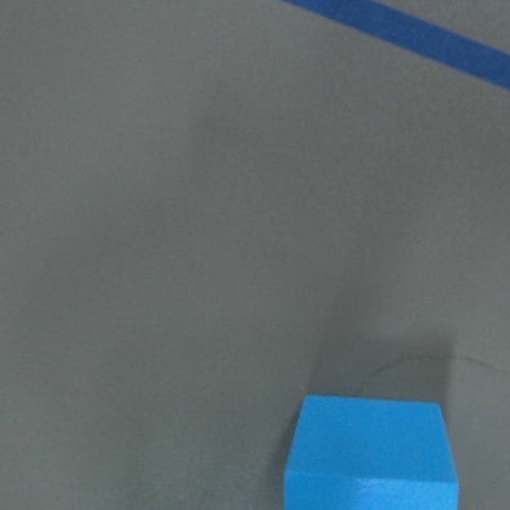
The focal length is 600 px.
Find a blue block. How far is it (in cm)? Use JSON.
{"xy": [370, 475], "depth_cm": 16.0}
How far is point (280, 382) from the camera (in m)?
0.211
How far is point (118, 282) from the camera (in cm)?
20.6
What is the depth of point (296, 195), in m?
0.197
